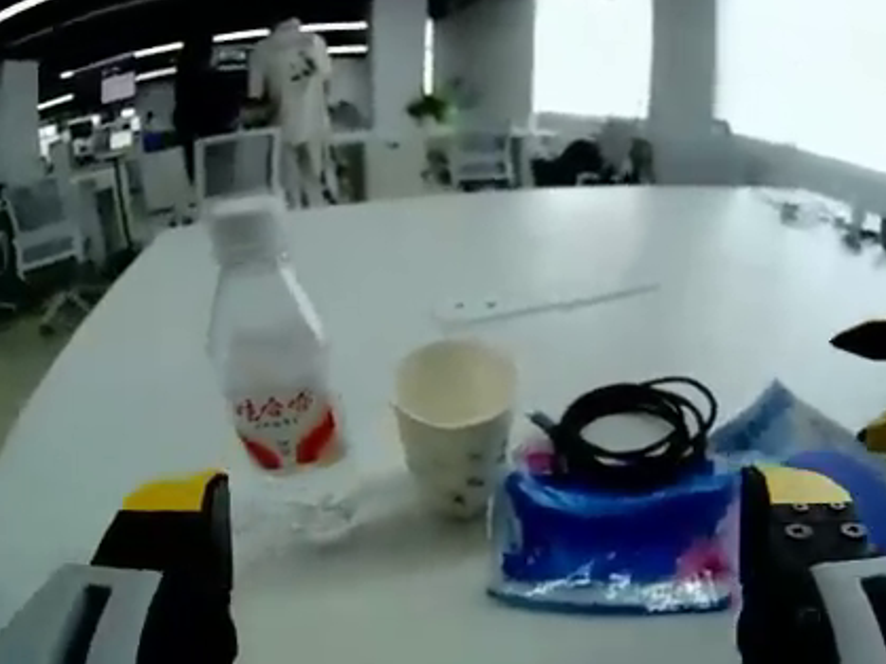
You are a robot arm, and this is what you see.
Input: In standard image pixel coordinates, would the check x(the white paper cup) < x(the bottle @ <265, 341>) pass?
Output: no
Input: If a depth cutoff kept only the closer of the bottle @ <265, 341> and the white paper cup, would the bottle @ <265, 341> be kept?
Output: yes
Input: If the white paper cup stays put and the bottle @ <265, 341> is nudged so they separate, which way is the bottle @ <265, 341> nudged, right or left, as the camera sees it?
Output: left
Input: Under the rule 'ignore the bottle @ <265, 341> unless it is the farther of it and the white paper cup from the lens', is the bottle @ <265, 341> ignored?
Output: yes
